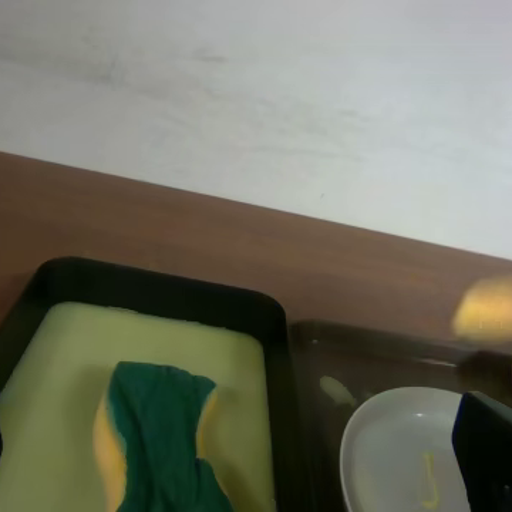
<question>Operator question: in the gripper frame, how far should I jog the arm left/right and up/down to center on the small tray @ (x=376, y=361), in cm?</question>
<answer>Shift 13 cm to the right and 18 cm down.</answer>
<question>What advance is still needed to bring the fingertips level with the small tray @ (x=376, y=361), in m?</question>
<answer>Still 0.25 m.</answer>
